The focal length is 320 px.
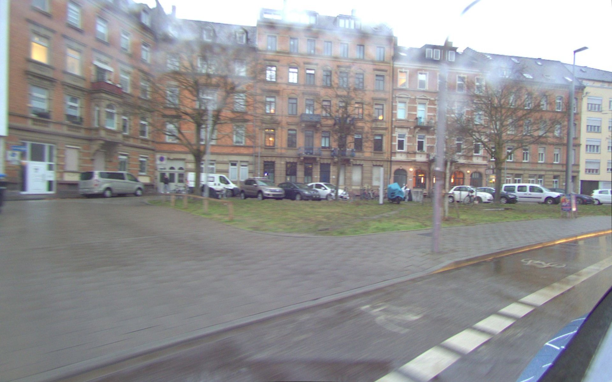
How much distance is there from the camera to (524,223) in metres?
13.1

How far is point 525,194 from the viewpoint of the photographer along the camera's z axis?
27.4m

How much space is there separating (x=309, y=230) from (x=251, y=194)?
14111 mm

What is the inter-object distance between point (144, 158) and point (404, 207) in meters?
26.2

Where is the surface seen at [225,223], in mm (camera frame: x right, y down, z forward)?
(-2399, 1101, 9987)

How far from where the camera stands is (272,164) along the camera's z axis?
128ft

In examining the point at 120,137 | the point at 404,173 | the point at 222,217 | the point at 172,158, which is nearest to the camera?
the point at 222,217

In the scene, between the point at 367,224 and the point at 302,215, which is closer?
the point at 367,224

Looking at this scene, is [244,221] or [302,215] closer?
[244,221]

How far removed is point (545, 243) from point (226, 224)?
377 inches

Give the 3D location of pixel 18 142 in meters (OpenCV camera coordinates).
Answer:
(-19.25, -2.92, 21.44)

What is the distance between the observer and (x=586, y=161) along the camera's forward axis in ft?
138

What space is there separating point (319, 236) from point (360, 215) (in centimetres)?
598

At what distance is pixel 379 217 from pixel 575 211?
14.5 meters

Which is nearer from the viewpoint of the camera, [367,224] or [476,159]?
[367,224]

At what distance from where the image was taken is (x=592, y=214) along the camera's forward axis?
17.8 meters

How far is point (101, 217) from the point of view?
10.9 m

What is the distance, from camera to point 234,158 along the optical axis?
34.6 metres

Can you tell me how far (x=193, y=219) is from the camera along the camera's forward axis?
1089 cm

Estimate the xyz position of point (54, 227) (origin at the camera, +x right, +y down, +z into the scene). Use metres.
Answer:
(-6.78, 1.07, 8.68)

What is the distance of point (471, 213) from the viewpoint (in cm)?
1673

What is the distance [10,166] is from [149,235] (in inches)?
817

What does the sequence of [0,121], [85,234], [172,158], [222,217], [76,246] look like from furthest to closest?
[172,158], [0,121], [222,217], [85,234], [76,246]
